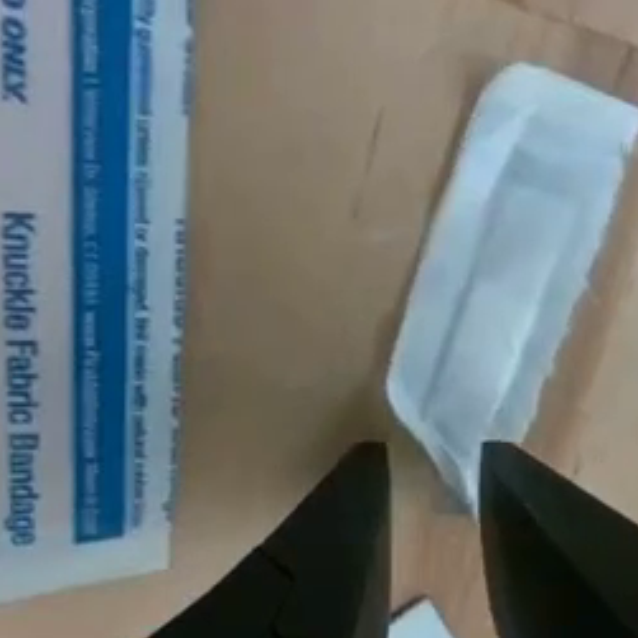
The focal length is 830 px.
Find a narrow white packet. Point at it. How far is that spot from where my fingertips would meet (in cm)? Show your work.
Where the fingertips would meet: at (456, 493), depth ~ 10.9 cm
Narrow white packet: at (550, 135), depth ~ 10.1 cm
Forward = object depth - fingertip depth = 10.1 - 10.9 = -0.8 cm
Right of the fingertips ~ 1.1 cm
Down from the fingertips ~ -4.5 cm
Distance = sqrt(forward**2 + right**2 + down**2) = sqrt((-0.8)**2 + 1.1**2 + (-4.5)**2) = 4.7 cm
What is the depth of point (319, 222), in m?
0.095
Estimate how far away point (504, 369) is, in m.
0.109
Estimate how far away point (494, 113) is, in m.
0.098
